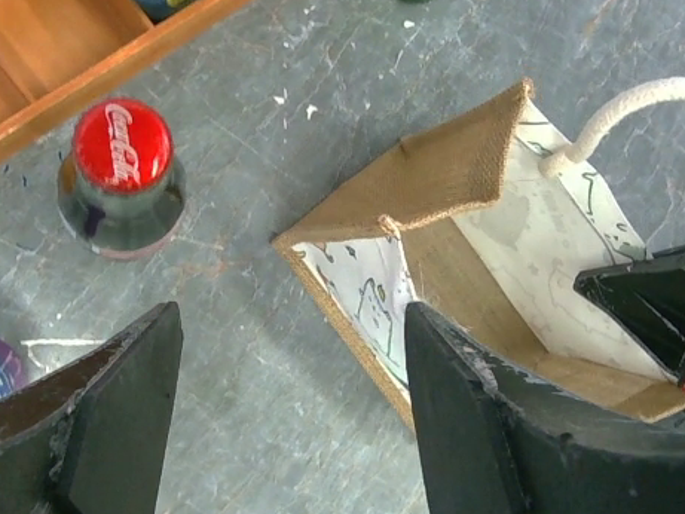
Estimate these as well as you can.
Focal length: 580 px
In this image, pixel 531,64 is behind pixel 5,312 by roughly 14.4 centimetres.
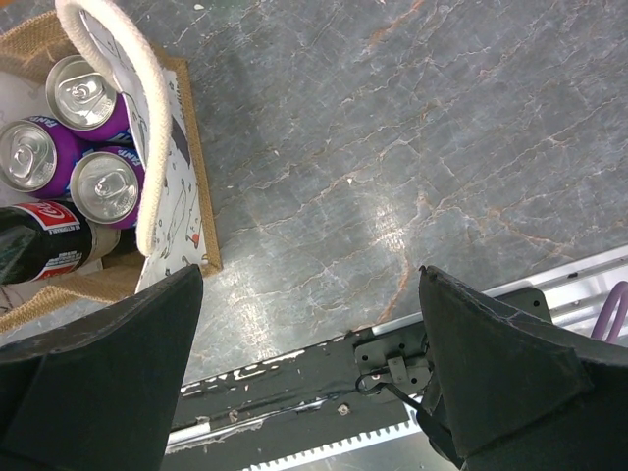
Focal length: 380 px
In this image, pixel 291,456 is behind pixel 596,64 by roughly 6.8 centimetres.
